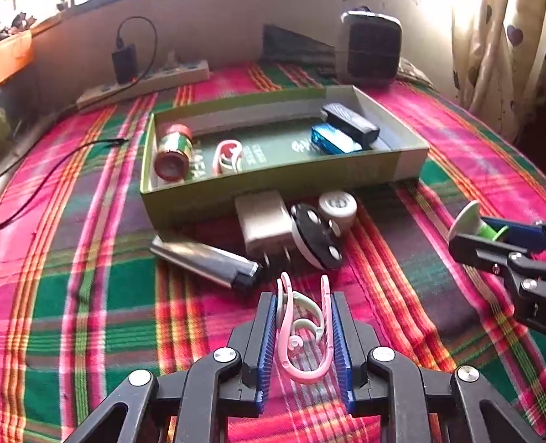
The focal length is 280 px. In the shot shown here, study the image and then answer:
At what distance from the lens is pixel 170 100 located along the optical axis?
38.9 centimetres

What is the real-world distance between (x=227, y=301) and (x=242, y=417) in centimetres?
9.9

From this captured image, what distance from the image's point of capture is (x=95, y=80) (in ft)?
1.52

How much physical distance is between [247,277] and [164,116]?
21.2cm

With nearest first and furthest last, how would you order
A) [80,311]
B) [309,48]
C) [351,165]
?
[80,311]
[351,165]
[309,48]

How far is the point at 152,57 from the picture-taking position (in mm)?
475

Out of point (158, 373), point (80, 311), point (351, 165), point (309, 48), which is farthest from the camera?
point (309, 48)

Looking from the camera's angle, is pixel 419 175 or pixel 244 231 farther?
pixel 419 175

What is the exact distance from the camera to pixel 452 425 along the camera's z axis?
47 mm

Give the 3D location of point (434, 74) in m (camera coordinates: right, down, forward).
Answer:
(0.438, -0.417, 0.614)

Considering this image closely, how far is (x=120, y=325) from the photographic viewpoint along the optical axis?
147 mm

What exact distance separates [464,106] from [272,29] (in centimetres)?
46.6

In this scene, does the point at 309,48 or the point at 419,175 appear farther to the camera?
the point at 309,48

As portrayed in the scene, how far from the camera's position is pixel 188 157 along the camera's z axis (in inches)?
8.82

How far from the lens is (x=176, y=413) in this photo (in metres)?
0.06

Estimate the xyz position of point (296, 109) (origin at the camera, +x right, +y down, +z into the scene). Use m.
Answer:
(0.025, -0.132, 0.312)

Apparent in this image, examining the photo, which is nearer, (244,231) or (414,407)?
(414,407)

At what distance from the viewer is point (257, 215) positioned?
0.18 m

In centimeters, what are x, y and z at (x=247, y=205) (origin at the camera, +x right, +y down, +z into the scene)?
(-1.7, -1.1, 18.9)

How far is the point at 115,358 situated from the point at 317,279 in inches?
5.28

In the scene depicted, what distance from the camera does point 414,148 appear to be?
21.6cm

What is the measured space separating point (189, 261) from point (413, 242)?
156 millimetres

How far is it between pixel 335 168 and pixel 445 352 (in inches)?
5.90
